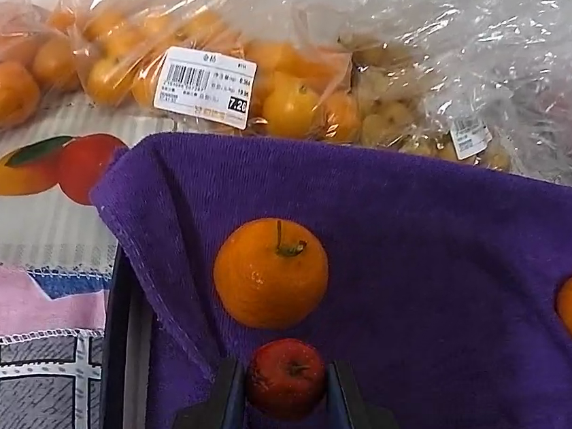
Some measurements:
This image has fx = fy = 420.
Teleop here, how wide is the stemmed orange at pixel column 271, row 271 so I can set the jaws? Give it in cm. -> 4.2 cm
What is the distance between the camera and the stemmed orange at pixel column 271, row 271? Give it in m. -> 0.144 m
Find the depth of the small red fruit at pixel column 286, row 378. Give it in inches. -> 4.2 in
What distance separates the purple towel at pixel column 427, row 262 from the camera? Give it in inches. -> 8.0 in
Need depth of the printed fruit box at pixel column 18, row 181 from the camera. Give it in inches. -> 7.2 in
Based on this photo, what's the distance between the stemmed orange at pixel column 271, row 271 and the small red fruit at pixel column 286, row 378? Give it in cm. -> 4.7 cm
